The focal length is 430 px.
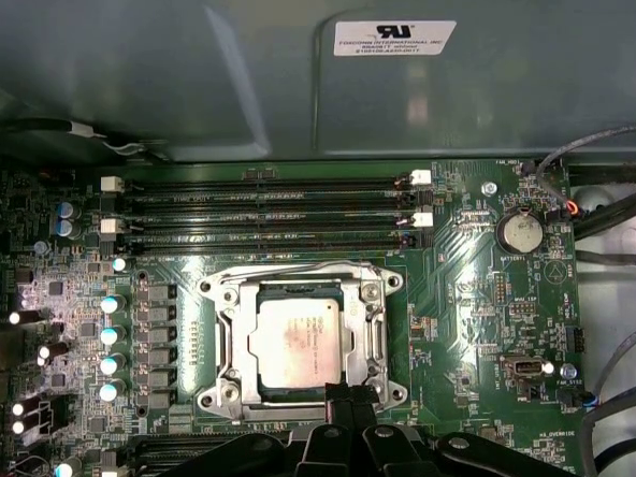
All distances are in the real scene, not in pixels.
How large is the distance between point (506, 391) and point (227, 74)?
194 millimetres

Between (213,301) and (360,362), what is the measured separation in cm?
7.8

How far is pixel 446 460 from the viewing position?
10.2 centimetres

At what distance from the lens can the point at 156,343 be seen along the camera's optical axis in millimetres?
208

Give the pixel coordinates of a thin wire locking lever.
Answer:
(304,268)

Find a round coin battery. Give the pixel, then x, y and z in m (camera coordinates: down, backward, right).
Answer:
(520,232), at (-0.003, -0.212, 0.102)

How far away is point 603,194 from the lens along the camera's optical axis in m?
0.23

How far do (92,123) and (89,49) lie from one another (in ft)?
0.20

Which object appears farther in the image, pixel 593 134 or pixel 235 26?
pixel 593 134

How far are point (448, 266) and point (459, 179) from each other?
4.6 centimetres

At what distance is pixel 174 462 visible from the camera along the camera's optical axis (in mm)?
202

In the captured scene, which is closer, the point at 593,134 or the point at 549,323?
the point at 593,134

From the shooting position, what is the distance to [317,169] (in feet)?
0.71

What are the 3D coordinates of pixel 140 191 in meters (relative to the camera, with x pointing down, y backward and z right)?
(-0.023, -0.212, -0.089)

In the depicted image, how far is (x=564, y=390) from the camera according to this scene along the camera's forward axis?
20.8 centimetres

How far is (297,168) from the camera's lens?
0.22m

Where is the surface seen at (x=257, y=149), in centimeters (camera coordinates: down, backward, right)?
(-4.4, -21.0, -3.0)

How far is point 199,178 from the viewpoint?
21.7 centimetres

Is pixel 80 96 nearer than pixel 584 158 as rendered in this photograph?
Yes

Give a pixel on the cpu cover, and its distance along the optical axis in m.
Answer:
(239, 350), 0.205 m
